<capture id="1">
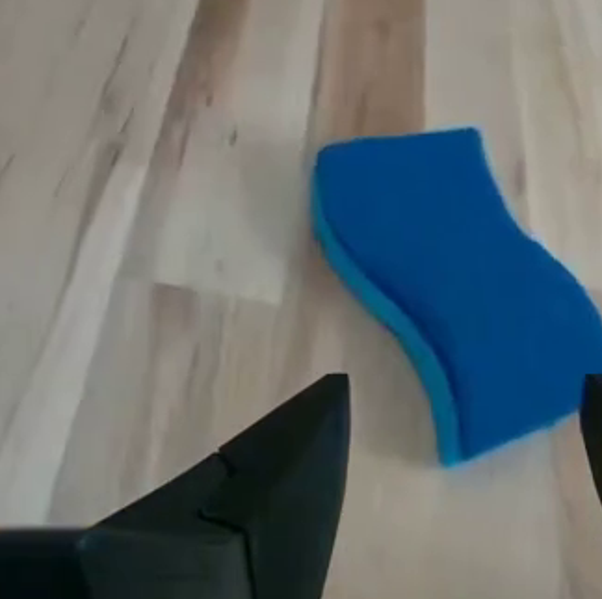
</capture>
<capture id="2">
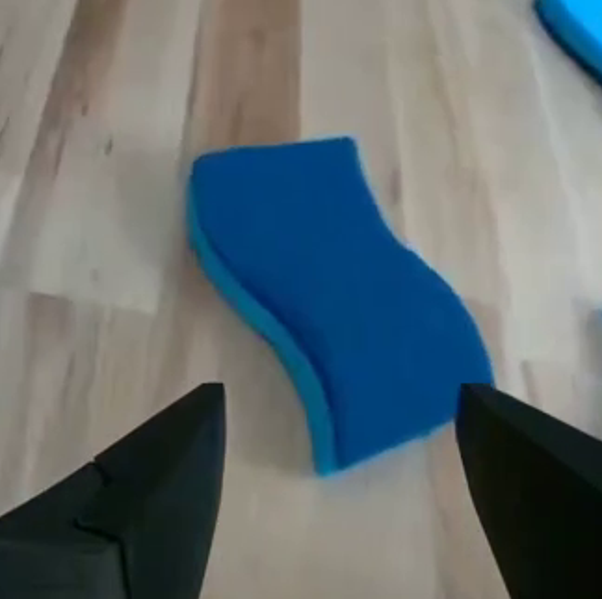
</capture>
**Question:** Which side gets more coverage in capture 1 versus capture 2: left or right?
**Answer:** left

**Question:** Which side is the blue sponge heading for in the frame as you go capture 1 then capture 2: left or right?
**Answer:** left

